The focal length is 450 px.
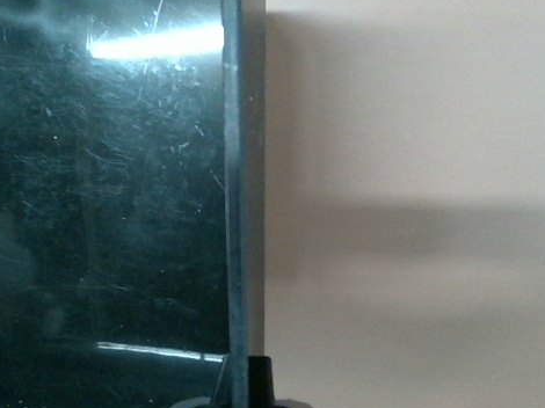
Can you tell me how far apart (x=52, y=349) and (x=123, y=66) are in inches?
5.79

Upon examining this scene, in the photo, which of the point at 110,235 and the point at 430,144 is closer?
the point at 110,235

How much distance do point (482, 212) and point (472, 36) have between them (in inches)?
3.64

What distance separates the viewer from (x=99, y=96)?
20.5cm

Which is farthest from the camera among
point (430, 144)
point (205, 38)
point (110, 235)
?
point (430, 144)

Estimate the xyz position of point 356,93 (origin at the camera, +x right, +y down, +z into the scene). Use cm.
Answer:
(4.5, -5.9, 24.0)

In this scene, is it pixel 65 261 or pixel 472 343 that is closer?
pixel 65 261

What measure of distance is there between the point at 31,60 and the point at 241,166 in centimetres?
15.2

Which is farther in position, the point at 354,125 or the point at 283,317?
the point at 283,317

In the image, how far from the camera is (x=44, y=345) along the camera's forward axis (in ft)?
0.755

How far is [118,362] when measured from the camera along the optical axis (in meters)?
0.225

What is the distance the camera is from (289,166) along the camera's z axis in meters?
0.249

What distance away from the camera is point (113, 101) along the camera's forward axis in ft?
0.672

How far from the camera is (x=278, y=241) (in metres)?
0.256

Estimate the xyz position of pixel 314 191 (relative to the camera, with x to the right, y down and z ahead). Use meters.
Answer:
(0.024, -0.007, 0.250)

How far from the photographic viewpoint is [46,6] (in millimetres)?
200

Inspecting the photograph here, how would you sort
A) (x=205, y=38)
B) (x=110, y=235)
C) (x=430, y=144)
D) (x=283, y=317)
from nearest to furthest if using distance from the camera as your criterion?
(x=205, y=38) → (x=110, y=235) → (x=430, y=144) → (x=283, y=317)

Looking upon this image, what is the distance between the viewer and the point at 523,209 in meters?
0.240

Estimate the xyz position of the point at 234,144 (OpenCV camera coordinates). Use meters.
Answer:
(-0.008, -0.013, 0.102)

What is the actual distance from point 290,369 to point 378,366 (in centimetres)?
5.3

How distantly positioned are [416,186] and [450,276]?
0.056 meters

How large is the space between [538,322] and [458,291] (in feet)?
0.162

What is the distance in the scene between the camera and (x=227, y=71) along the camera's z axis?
10.1cm
